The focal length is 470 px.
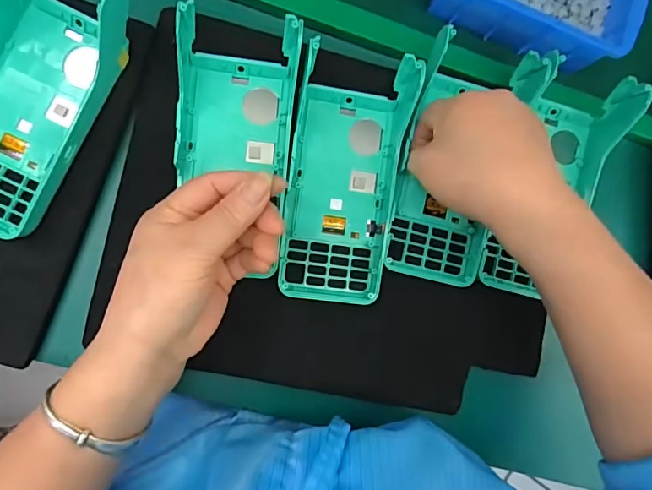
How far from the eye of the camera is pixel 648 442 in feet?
0.790

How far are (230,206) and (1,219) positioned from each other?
16.9 centimetres

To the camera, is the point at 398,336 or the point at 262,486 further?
the point at 398,336

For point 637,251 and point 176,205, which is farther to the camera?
point 637,251

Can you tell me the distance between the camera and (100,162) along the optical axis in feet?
1.083

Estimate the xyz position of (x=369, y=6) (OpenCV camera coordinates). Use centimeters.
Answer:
(3.4, -18.5, 36.8)

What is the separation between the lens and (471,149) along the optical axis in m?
0.268

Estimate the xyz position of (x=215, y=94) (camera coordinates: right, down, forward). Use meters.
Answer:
(-0.079, -0.108, 0.340)

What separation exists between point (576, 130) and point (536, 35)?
87 mm

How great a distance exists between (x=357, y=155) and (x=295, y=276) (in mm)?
103

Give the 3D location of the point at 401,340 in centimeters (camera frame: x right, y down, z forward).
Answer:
(5.7, 7.2, 35.6)

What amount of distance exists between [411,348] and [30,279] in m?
0.270

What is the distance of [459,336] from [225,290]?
180 millimetres

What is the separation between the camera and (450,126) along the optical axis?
281 millimetres

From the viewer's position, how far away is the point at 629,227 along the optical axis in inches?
16.18

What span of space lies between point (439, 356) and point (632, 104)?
232 mm

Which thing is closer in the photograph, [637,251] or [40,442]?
[40,442]

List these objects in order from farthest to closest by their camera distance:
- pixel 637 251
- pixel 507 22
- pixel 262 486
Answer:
pixel 637 251 > pixel 507 22 > pixel 262 486

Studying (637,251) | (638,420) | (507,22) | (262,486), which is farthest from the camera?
(637,251)

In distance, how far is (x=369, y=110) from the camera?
357mm

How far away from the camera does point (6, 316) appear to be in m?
0.317

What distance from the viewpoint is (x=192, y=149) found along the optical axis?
13.19 inches

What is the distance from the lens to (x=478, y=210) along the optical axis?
26.7 cm
